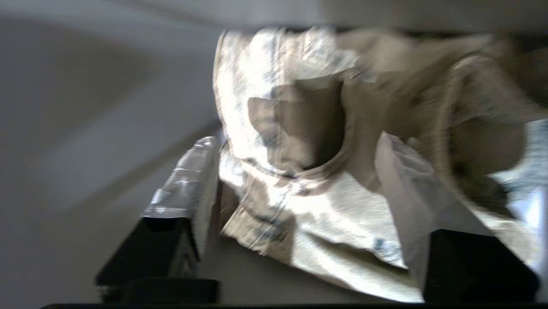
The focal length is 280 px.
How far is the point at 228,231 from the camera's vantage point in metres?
0.308

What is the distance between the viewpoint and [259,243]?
0.296m
